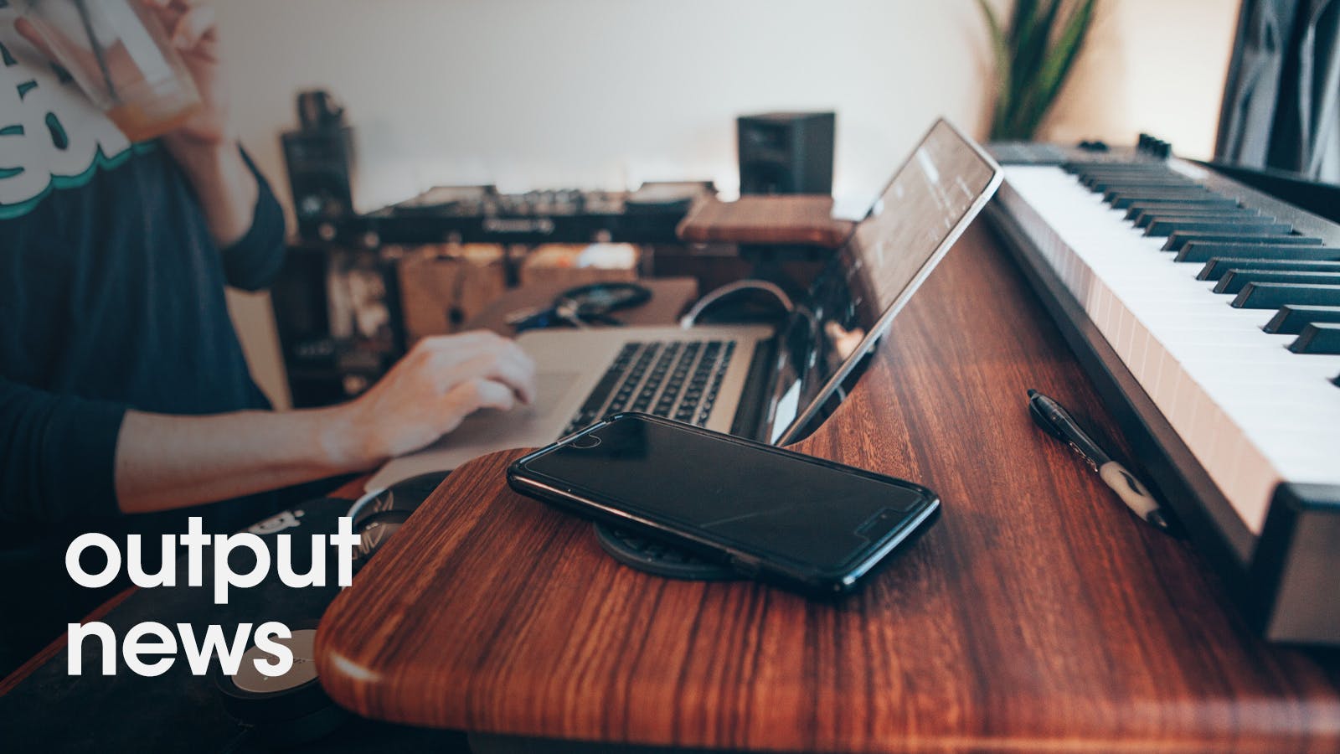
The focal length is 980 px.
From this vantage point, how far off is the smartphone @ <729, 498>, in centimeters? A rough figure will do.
35
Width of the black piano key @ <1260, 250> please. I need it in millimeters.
9
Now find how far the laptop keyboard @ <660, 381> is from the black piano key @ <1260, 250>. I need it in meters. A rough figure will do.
0.36
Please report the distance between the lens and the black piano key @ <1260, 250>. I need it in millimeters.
484
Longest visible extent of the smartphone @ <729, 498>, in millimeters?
150
